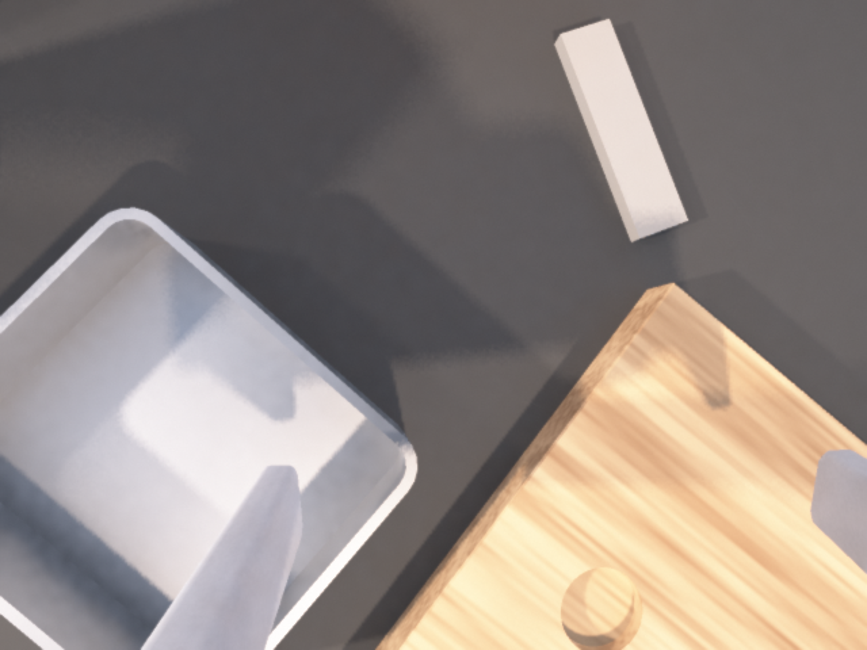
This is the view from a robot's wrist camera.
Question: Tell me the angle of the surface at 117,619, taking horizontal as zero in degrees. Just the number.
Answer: 90

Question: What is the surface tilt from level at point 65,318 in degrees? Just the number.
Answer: 90

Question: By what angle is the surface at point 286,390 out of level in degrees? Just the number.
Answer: 0

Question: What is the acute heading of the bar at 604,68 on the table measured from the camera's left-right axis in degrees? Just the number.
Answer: 69

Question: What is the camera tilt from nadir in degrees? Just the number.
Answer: 8

